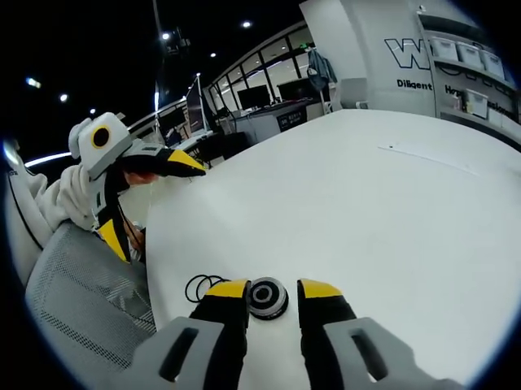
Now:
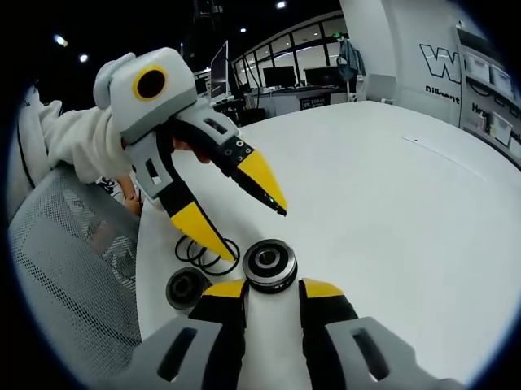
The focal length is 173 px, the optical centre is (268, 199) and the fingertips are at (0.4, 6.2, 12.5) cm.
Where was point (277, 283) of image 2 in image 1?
[272, 312]
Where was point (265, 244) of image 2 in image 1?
[260, 282]
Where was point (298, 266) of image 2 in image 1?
[288, 292]
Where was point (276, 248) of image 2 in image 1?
[269, 285]
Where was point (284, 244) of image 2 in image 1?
[275, 281]
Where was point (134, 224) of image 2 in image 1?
[142, 271]
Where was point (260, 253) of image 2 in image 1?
[256, 290]
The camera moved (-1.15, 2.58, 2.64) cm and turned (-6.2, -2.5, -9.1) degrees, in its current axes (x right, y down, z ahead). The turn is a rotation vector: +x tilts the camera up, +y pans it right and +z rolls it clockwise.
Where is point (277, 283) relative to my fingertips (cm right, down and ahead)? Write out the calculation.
In image 1: (272, 312)
Lens distortion: too large to triangulate
Depth ≈ 11.4 cm
Right of the camera ≈ 0.6 cm
Down from the camera ≈ 6.0 cm
From the fingertips = (right, down, depth) − fingertips = (0.6, 6.0, 11.4) − (0.4, 6.2, 12.5) = (0.2, -0.2, -1.1) cm
If I closed now, would that point be between the fingertips? yes
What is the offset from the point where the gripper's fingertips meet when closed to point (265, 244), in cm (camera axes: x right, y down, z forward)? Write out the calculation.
In image 1: (260, 282)
Lens distortion: too large to triangulate
Depth ≈ 13.7 cm
Right of the camera = (x − centre x) × depth ÷ focal length = (265 − 268) × 13.7 ÷ 173 = -0.2 cm
Down from the camera = (y − centre y) × depth ÷ focal length = (244 − 199) × 13.7 ÷ 173 = 3.6 cm
From the fingertips = (right, down, depth) − fingertips = (-0.2, 3.6, 13.7) − (0.4, 6.2, 12.5) = (-0.6, -2.6, 1.2) cm
If I closed now, would that point be between the fingertips? no
